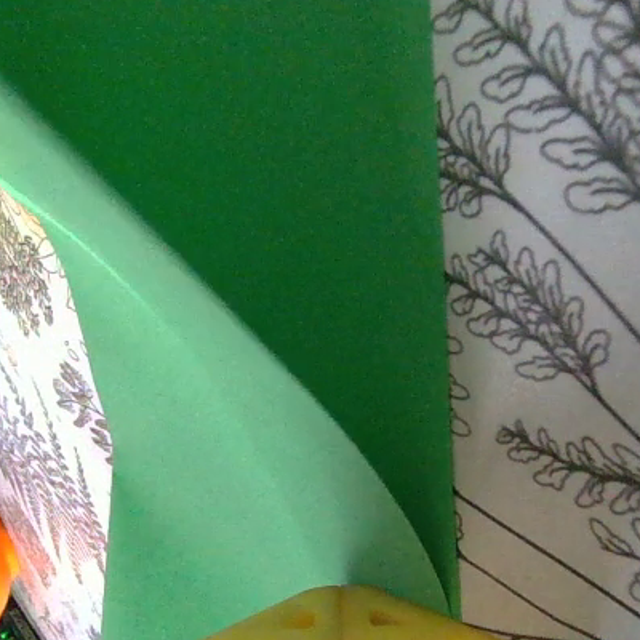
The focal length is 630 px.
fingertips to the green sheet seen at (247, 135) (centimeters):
6.8
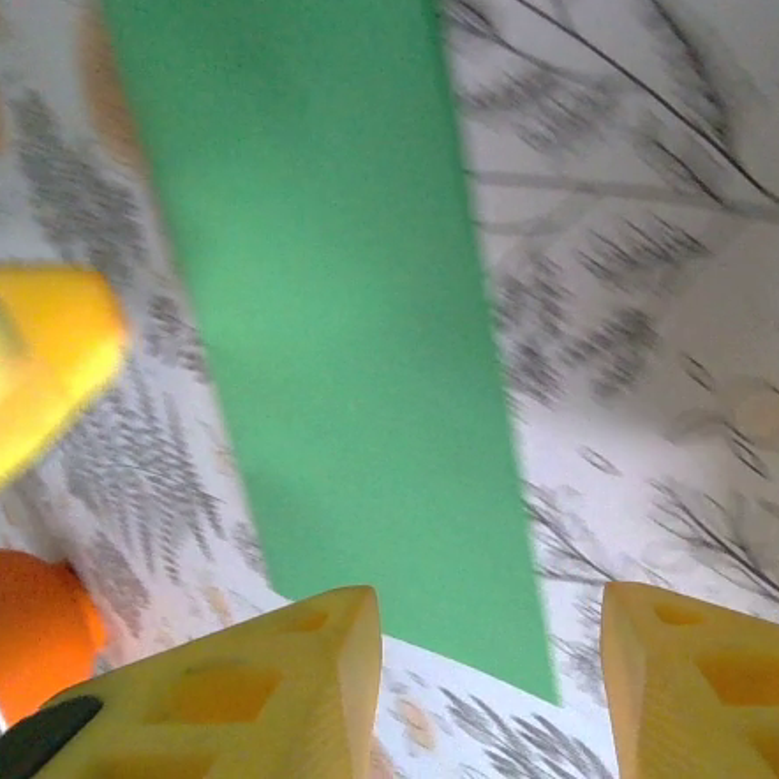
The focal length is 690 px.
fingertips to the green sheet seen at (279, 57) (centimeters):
10.6
